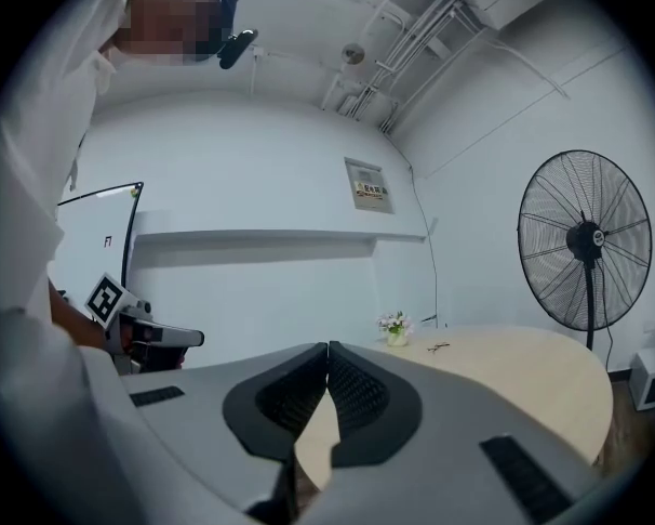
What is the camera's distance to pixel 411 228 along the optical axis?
1.493m

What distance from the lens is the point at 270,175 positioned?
1047mm

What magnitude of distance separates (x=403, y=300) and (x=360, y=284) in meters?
0.414

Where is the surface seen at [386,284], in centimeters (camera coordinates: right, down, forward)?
(48.0, 17.6, 127.5)

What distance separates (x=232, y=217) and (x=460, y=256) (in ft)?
6.274

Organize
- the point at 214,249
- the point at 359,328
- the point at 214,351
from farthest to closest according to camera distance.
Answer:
the point at 359,328, the point at 214,249, the point at 214,351

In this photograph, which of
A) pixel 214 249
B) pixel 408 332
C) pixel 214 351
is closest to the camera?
pixel 408 332

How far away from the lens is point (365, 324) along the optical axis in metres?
1.252

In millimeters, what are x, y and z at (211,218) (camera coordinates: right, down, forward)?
(-687, -262, 835)

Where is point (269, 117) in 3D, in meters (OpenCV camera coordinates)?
(-0.544, -1.344, 1.178)

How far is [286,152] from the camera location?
1149 mm

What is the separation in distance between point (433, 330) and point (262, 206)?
1.330m

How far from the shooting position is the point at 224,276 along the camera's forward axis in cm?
94.1

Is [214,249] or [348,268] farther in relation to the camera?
[348,268]

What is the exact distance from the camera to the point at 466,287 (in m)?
1.263

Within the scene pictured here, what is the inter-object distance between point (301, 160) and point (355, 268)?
985mm

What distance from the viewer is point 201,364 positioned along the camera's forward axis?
75.3cm

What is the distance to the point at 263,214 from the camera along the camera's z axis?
0.962m

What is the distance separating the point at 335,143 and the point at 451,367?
72.44 inches

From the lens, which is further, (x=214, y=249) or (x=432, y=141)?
(x=432, y=141)

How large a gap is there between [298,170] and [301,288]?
0.886 m

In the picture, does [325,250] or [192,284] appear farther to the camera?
[325,250]

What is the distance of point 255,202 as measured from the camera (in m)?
0.961
